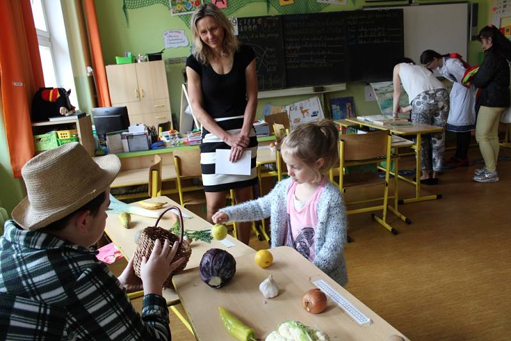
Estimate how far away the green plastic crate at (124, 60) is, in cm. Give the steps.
Opposite edges: (115, 60), (133, 60)
Real size: about 23.2 cm
Size in the image = 133 - 115 = 18 px
Focal length: about 390 px
Depth = focal length * real size / size in the image = 390 * 23.2 / 18 = 502.7 cm
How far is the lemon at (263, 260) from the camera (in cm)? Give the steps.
Opposite edges: (254, 259), (273, 259)
Real size: about 6.1 cm
Size in the image = 273 - 254 = 19 px
Depth = focal length * real size / size in the image = 390 * 6.1 / 19 = 125.2 cm
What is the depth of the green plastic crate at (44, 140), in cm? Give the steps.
Opposite edges: (34, 144), (57, 138)
Real size: about 18.0 cm
Size in the image = sqrt((57 - 34)^2 + (144 - 138)^2) = 24 px
Depth = focal length * real size / size in the image = 390 * 18.0 / 24 = 292.5 cm
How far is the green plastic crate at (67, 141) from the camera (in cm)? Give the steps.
Opposite edges: (57, 142), (78, 137)
Real size: about 16.3 cm
Size in the image = sqrt((78 - 57)^2 + (142 - 137)^2) = 22 px
Depth = focal length * real size / size in the image = 390 * 16.3 / 22 = 289.0 cm
